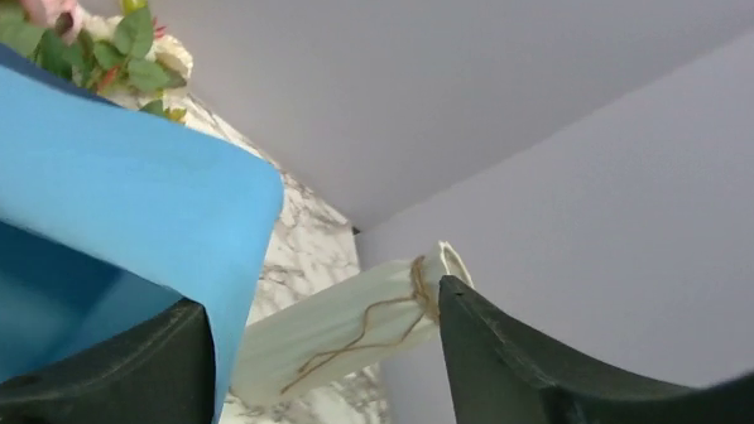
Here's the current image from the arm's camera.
How far is the vase from my fingertips? Measure in centimeters. Roughly is fine. About 28 centimetres from the vase.
